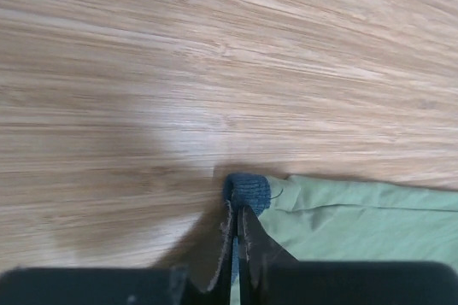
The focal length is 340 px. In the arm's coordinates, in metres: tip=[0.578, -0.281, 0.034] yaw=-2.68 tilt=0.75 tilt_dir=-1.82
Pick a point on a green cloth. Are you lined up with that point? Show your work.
Green cloth: at (321, 219)
Spot straight below the gripper: (226, 202)
Error right in the picture: about 0.060 m
Error up in the picture: about -0.023 m
Picture right, in the arm's axes = (cos(yaw), sin(yaw)) = (cos(-2.68), sin(-2.68)) = (-0.895, -0.445)
Picture up, in the arm's axes = (-sin(yaw), cos(yaw)) = (0.445, -0.895)
Move = error right * picture right + error up * picture up = 0.060 * (-0.895, -0.445) + (-0.023) * (0.445, -0.895) = (-0.064, -0.006) m
Goal = tip + move = (0.578, -0.281) + (-0.064, -0.006) = (0.514, -0.287) m
Distance to move = sqrt((-0.064)^2 + (-0.006)^2) = 0.064 m
Lined up (within 0.02 m)? 0.064 >= 0.02, so no
